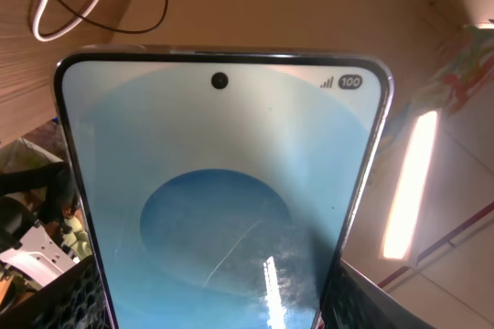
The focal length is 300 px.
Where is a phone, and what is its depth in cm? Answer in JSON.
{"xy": [220, 141], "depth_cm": 6.7}
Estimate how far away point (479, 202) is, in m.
2.003
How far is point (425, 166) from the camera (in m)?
1.770
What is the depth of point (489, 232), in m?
1.965
